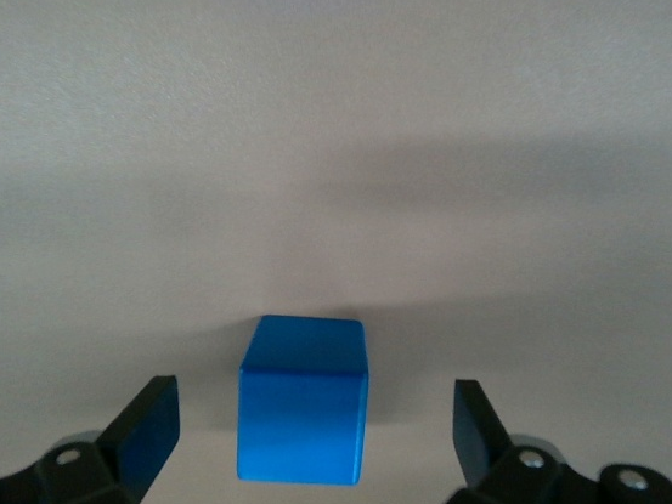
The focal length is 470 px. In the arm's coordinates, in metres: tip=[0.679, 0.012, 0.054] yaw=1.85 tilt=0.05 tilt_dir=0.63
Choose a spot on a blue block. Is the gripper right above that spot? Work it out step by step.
Blue block: pixel (304, 369)
Spot straight below the gripper: (322, 375)
Offset right in the image ≈ -0.007 m
Offset up in the image ≈ 0.002 m
Image right, in the arm's axes = (cos(yaw), sin(yaw)) = (cos(1.85), sin(1.85)) = (-0.276, 0.961)
Image up, in the arm's axes = (-sin(yaw), cos(yaw)) = (-0.961, -0.276)
Move = offset right · image right + offset up · image up = -0.007 · (-0.276, 0.961) + 0.002 · (-0.961, -0.276) = (0.000, -0.007) m
Target = tip + move = (0.679, 0.012) + (0.000, -0.007) = (0.679, 0.005) m
Distance to move = √(0.000² + (-0.007)²) = 0.007 m
Lined up (within 0.02 m)? 0.007 < 0.02, so yes
